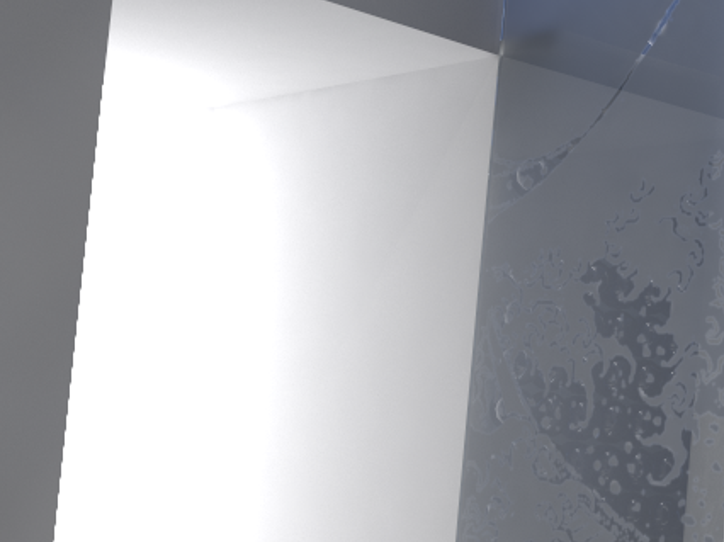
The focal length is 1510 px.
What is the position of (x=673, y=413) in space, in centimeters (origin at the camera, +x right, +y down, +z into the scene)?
(56, 26, 279)

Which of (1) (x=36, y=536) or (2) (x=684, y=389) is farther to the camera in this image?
(2) (x=684, y=389)

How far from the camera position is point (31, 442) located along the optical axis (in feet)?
8.33

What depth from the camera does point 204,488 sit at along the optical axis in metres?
3.89

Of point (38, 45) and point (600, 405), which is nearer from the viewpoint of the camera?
point (38, 45)

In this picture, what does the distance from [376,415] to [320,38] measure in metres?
0.85

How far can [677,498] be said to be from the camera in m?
2.76

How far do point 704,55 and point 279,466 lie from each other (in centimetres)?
144

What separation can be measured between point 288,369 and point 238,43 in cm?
83

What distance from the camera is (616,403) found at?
9.50ft

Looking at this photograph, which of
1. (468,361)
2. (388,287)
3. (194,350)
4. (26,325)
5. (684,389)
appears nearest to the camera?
(26,325)

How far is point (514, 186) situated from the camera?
3171 mm

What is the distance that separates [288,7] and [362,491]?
43.7 inches

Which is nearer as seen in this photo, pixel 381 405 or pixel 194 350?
pixel 381 405

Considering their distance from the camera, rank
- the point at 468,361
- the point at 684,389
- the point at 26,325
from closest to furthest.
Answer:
the point at 26,325 → the point at 684,389 → the point at 468,361

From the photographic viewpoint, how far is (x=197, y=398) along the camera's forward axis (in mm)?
3966

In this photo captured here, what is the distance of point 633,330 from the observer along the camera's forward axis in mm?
2891

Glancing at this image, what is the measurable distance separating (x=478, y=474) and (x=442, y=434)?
157mm

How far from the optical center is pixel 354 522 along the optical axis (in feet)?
11.3

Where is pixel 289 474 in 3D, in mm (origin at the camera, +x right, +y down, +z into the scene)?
(-175, 492, 3633)

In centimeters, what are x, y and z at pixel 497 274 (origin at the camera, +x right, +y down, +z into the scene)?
(28, 1, 317)

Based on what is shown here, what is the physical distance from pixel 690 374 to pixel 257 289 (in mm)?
1359

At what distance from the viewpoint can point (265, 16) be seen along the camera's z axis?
3108 millimetres
